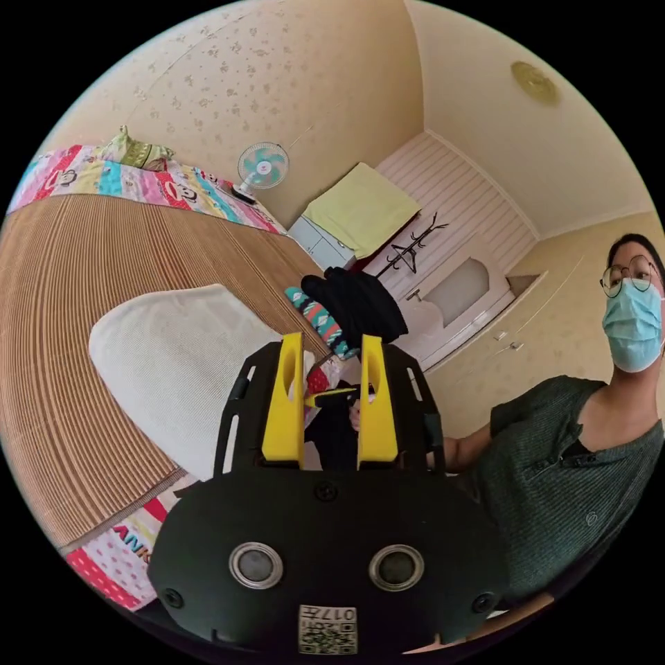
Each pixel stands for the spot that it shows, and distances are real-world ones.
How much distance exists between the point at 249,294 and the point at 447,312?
8.400 feet

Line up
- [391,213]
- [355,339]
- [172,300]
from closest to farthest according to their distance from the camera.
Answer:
[172,300], [355,339], [391,213]

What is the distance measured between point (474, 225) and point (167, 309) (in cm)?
309.7

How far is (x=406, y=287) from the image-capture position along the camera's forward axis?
2447 mm

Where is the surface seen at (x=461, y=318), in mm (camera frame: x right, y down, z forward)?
(1742, -295, 2374)

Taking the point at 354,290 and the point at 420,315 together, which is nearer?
the point at 354,290

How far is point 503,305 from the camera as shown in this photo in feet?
6.988

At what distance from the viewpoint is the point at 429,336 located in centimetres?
255.8

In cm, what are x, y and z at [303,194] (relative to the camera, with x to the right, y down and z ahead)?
(-39.8, -178.8, 201.5)

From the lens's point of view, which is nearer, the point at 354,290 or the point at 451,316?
the point at 354,290

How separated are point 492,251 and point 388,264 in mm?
1498

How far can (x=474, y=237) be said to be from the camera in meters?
1.992

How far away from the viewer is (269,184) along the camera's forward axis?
126.9 centimetres

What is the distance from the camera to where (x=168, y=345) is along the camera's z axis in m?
0.261

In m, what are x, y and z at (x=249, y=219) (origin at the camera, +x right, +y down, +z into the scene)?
(-0.561, -0.776, 1.050)

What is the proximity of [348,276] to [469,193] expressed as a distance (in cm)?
269.3

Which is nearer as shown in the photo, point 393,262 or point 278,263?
point 278,263

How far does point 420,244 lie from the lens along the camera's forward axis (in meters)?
2.243

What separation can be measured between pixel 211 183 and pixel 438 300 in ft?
9.109

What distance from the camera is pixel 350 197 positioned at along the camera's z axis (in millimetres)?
2085

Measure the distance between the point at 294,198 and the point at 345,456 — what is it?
2583 millimetres

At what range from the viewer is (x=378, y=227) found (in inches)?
83.24

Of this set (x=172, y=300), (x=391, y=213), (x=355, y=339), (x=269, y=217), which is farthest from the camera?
(x=391, y=213)
